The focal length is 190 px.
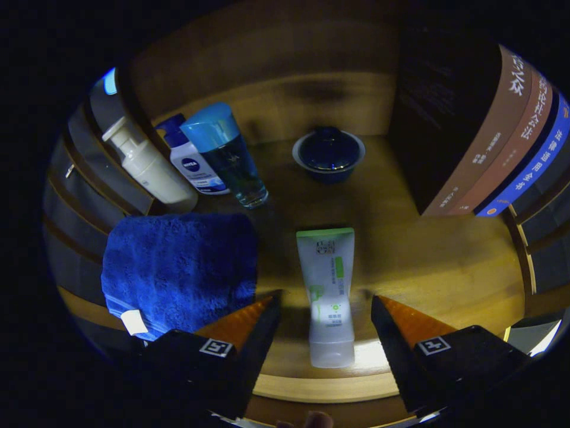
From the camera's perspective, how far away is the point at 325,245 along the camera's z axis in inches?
6.64

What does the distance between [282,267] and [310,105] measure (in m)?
0.219

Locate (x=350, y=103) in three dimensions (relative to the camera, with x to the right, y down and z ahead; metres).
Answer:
(0.072, -0.162, 0.197)

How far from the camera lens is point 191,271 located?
0.129 metres

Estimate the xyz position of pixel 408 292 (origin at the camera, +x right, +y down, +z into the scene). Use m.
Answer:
(0.106, 0.081, 0.134)

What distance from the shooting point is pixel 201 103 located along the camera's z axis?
0.673 feet

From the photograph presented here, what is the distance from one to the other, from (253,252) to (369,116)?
0.238 meters

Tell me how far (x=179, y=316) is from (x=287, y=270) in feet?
0.361

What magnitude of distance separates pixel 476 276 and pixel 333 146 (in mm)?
217

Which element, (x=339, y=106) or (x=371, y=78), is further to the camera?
(x=339, y=106)

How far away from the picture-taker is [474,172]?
0.306 ft

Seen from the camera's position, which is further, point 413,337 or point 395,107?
point 395,107

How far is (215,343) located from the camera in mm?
68

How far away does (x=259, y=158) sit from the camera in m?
0.268

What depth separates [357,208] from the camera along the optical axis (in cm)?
19.1

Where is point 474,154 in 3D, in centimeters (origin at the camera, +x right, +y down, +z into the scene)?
(12.5, -5.1, 7.9)

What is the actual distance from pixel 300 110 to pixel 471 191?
0.224m

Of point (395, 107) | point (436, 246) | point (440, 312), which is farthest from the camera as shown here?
point (395, 107)

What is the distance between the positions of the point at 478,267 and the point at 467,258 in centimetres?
2.0

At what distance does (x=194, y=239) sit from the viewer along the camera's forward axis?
142 mm

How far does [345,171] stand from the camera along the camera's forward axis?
0.574 feet

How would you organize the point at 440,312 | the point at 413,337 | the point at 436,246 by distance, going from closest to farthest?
the point at 413,337, the point at 440,312, the point at 436,246

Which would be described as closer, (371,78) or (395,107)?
(371,78)
